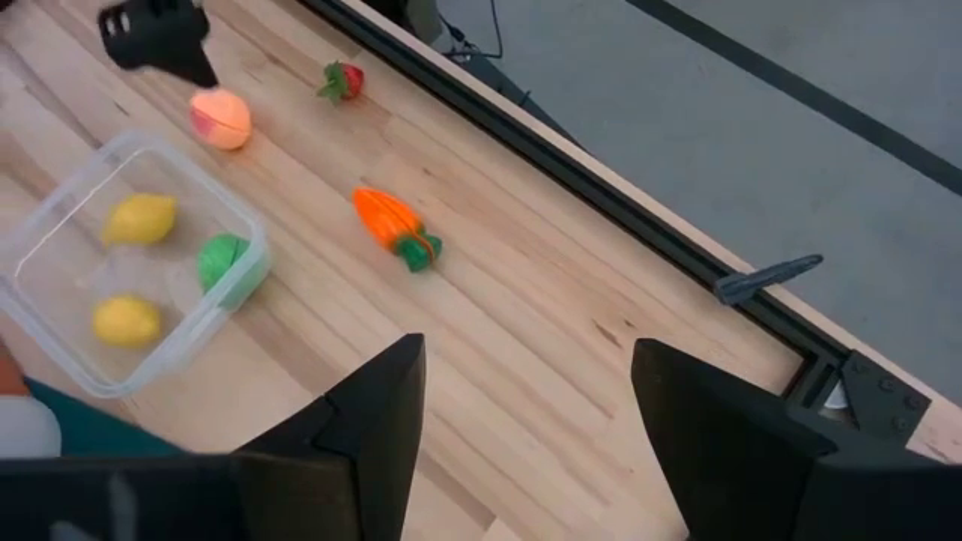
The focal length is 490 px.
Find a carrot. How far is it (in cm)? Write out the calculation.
Location: (396, 227)
Endpoints: (358, 189), (431, 262)
Apparent size = sqrt((431 - 358)**2 + (262 - 189)**2) = 103 px
Real size ~ 9.2 cm
Depth = focal length * real size / apparent size = 490 * 9.2 / 103 = 43.8 cm
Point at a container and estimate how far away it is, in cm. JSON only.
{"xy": [62, 269], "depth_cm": 44.4}
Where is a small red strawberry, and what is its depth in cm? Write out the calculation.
Location: (346, 75)
Endpoints: (335, 103), (347, 66)
Apparent size = sqrt((347 - 335)**2 + (103 - 66)**2) = 39 px
Real size ~ 3.6 cm
Depth = focal length * real size / apparent size = 490 * 3.6 / 39 = 45.2 cm
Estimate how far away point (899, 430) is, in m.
0.346
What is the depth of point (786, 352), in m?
0.391
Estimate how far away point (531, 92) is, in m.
1.405
